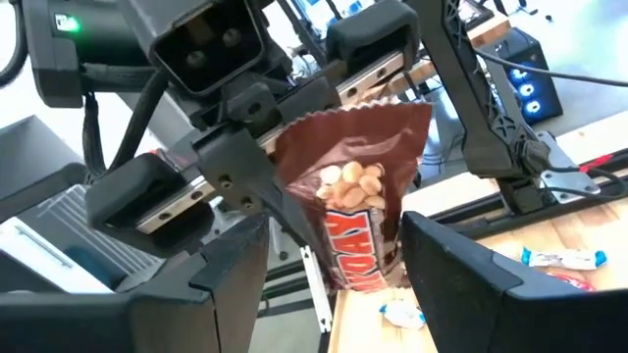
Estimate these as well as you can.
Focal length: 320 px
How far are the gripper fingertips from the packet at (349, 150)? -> approximately 0.033m
